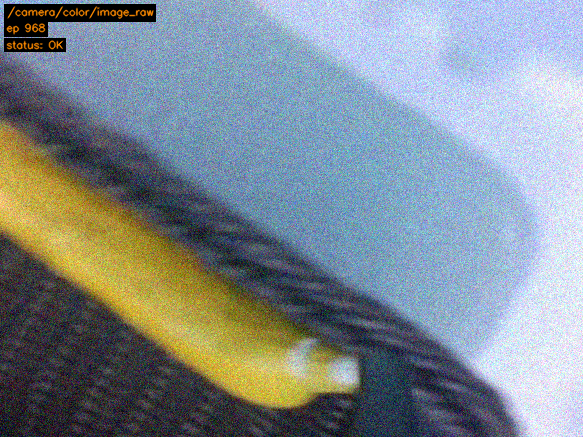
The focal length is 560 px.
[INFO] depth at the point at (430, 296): 298 mm
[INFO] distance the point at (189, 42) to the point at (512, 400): 253 mm
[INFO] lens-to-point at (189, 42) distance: 295 mm
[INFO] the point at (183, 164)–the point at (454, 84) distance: 148 mm
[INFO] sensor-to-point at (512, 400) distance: 299 mm
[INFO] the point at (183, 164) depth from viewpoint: 299 mm
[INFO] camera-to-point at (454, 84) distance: 290 mm
